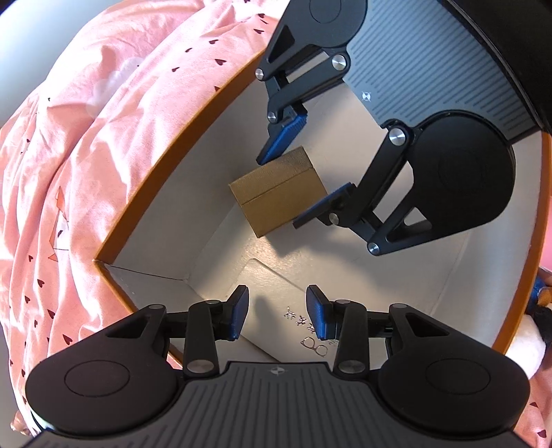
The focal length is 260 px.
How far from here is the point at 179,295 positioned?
17.5 centimetres

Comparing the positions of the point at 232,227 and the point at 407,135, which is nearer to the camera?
the point at 407,135

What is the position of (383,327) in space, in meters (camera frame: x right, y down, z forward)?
(0.043, 0.040, 0.092)

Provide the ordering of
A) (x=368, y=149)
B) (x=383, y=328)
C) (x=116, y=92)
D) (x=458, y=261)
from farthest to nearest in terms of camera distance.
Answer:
(x=116, y=92) → (x=368, y=149) → (x=458, y=261) → (x=383, y=328)

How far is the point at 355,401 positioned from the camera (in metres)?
0.046

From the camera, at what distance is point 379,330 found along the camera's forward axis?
3.65 inches

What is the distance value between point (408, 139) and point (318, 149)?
154 mm

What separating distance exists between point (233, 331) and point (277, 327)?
90 mm

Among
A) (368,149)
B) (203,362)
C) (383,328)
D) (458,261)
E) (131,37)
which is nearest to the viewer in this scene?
(203,362)

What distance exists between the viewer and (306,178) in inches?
6.35

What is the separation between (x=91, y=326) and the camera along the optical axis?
16.1cm

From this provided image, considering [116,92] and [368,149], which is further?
[116,92]

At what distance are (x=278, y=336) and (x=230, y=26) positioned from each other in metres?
0.347

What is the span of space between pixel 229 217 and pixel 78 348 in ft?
0.556

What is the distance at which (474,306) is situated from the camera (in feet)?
0.528

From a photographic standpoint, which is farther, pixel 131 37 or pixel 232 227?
pixel 131 37

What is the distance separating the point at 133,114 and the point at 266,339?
0.895ft

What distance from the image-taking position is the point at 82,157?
239 mm

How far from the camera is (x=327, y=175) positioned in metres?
0.216

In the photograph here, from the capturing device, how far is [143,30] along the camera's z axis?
1.081 ft

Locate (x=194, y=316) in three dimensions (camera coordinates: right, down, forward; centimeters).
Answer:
(-3.1, 3.3, 9.1)

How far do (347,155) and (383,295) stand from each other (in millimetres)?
124

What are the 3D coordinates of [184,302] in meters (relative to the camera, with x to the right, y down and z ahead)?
(-0.066, 0.052, 0.170)
